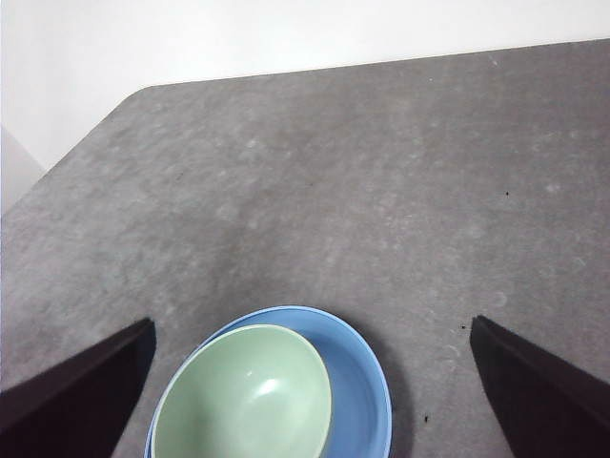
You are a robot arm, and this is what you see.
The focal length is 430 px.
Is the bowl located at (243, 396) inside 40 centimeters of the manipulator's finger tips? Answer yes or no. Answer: yes
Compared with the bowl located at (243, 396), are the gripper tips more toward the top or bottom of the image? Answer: top
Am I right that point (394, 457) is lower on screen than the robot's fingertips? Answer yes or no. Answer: yes
